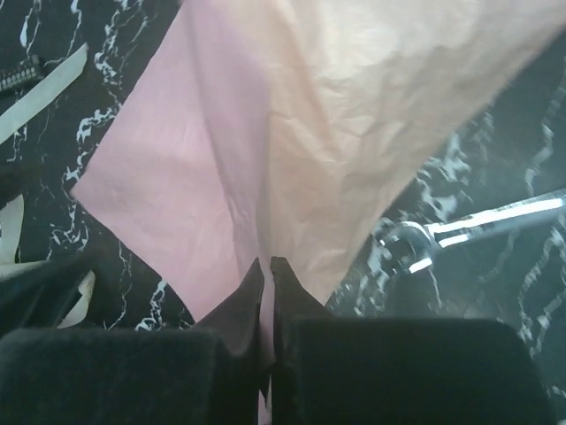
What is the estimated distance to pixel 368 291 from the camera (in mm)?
345

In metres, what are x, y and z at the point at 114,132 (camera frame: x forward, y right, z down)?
(0.389, -0.173, -0.082)

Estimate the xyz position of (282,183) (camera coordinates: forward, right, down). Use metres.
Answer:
(0.339, 0.000, -0.025)

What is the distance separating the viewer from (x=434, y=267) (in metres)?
0.330

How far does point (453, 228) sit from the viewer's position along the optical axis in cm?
32.1

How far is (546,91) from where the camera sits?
0.979 feet

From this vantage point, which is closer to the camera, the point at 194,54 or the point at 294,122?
the point at 294,122

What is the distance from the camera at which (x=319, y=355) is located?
0.110ft

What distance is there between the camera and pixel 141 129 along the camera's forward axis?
0.382 metres

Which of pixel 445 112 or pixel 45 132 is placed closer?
pixel 445 112

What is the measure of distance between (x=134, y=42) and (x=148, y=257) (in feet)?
0.706

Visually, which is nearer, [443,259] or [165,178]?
[443,259]

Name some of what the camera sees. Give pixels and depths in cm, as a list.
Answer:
- paper (333, 168): 33.1 cm

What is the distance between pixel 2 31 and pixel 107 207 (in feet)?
0.754

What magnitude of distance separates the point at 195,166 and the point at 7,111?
238mm

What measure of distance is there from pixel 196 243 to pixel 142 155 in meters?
0.104

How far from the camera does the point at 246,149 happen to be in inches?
13.70

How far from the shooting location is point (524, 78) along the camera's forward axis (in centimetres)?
30.1
